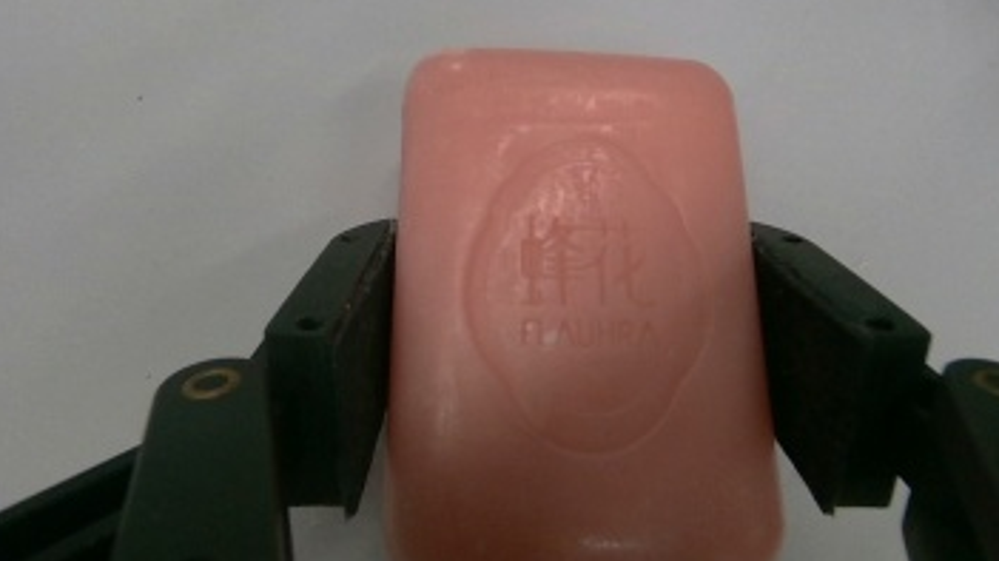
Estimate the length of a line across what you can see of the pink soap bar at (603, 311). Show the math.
True size ~ 4.8 cm
Endpoints: (397, 311), (755, 311)
Apparent size = 755 - 397 = 358 px
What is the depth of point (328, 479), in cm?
7.0
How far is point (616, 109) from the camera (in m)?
0.084
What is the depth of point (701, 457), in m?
0.075
